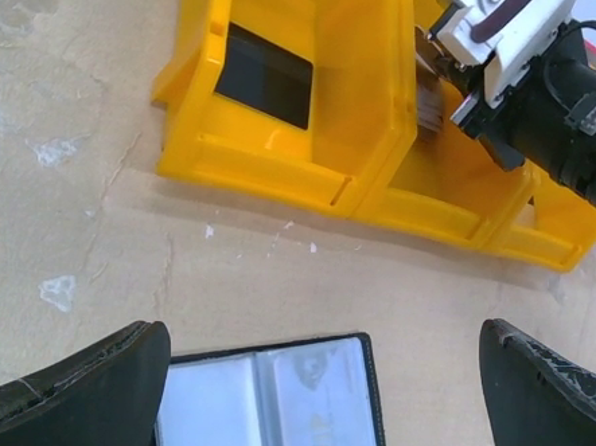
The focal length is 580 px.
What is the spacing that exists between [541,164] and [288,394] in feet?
0.61

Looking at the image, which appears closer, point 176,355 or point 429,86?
point 176,355

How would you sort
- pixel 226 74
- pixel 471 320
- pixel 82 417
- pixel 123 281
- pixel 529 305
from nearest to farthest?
pixel 82 417
pixel 123 281
pixel 226 74
pixel 471 320
pixel 529 305

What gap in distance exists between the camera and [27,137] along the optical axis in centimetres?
29.1

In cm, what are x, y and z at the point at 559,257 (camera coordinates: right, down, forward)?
(21.6, 2.8, 45.9)

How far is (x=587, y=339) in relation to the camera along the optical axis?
0.52 meters

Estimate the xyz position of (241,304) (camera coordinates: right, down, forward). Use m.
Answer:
(-0.031, 0.046, 0.331)

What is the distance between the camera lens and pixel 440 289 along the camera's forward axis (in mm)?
424

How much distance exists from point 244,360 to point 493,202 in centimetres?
20.7

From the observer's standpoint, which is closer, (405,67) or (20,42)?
(20,42)

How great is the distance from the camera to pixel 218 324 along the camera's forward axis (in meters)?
0.32

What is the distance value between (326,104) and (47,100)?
0.17 m

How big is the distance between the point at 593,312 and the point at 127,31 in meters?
0.47

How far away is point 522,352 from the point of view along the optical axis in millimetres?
111

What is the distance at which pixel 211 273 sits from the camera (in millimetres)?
326

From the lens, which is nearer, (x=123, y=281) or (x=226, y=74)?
(x=123, y=281)

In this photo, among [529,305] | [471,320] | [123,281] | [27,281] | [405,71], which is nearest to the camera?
[27,281]

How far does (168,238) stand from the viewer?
0.32 meters

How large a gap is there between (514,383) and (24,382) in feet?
0.30

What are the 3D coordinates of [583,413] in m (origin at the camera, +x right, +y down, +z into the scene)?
(0.042, 0.028, 0.081)

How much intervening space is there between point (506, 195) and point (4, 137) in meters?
0.30

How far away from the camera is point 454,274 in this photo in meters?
0.44

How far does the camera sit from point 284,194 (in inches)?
12.88
